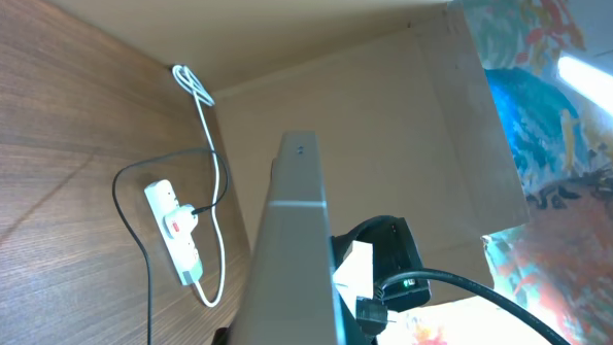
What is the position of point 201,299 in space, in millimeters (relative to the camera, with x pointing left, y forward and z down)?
(216, 678, 260)

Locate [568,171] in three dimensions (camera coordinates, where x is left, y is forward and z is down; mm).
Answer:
(-1744, 2240, -7)

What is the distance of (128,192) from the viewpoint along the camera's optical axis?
551 millimetres

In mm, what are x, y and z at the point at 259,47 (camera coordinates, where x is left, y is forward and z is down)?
(121, 845, -317)

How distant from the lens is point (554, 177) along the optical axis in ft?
7.404

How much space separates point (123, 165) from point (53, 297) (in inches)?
9.44

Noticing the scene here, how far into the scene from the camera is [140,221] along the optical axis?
56.3cm

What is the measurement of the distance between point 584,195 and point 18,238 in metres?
2.853

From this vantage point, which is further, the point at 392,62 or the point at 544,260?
the point at 544,260

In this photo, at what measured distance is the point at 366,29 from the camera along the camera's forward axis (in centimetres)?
90.8

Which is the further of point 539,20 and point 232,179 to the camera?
point 539,20

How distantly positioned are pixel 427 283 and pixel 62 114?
51.3 centimetres

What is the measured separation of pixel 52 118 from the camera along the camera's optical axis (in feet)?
1.452

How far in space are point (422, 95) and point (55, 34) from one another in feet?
2.761

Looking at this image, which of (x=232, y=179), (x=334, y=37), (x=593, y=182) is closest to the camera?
(x=334, y=37)

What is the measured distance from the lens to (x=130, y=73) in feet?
2.127

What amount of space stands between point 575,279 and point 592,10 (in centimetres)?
178.7

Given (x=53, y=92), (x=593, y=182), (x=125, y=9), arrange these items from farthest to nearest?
(x=593, y=182), (x=125, y=9), (x=53, y=92)

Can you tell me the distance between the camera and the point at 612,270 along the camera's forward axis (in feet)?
7.190

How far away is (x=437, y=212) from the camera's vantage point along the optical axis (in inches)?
37.28

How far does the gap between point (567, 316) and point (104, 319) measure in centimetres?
280.3

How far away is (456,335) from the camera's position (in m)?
2.269
